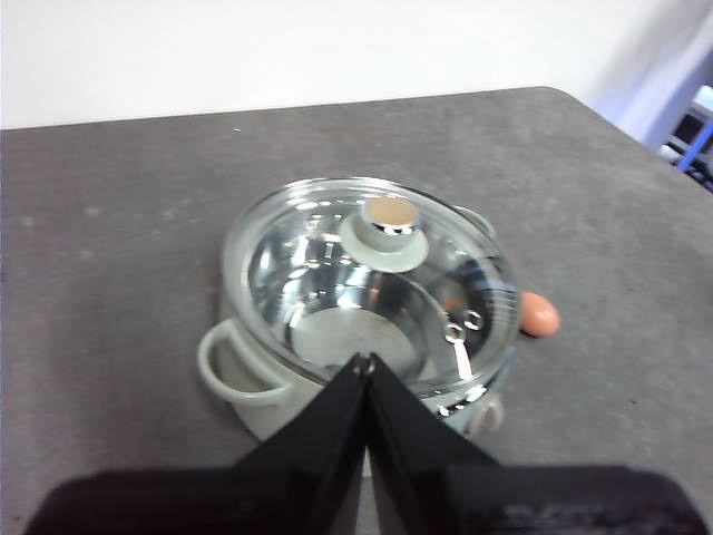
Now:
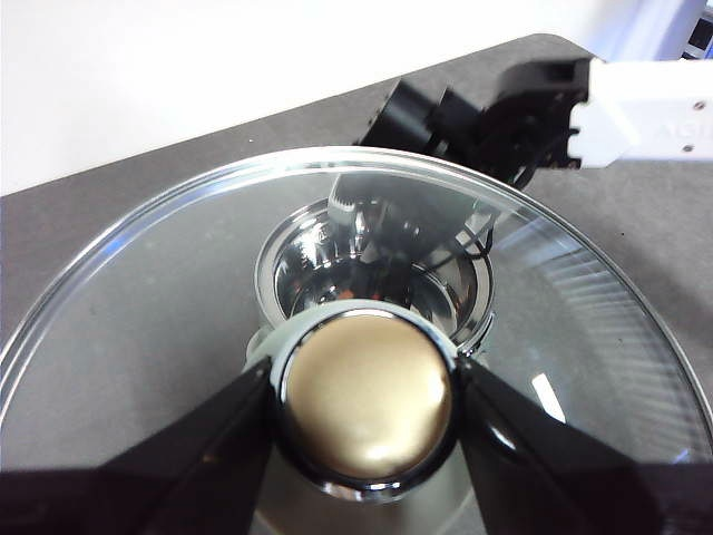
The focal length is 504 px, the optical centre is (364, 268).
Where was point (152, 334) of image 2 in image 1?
[77, 320]
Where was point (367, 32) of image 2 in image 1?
[380, 43]
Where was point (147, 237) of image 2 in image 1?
moved
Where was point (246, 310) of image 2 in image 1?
[202, 308]
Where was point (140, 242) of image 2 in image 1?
moved
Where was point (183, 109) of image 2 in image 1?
[166, 81]
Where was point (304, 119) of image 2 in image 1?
[299, 120]
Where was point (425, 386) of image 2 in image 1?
moved
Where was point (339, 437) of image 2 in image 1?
moved
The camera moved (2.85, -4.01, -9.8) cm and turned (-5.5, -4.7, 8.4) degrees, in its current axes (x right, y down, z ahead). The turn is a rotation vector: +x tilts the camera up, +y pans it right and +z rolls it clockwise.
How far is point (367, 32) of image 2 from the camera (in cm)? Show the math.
Same point in image 1: (380, 43)
Lens distortion: small
Without the rotation = (380, 43) rotated by (5.5, 4.7, -8.4) degrees = (385, -22)
Disparity in y = -22 − 32 = -54 px
Pixels from centre = -22 − 268 = -290 px
Depth = (focal length × move down − pixels from centre × move ahead) / disparity = (504 × (-4.01) − (-290) × (-9.8)) / (-54) = (-2021.04 − 2842) / (-54) = -4863.04 / (-54) = 90.1 cm
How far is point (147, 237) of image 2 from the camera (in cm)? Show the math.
Same point in image 1: it moved, so can't triangulate
Estimated depth ≈ 19.3 cm
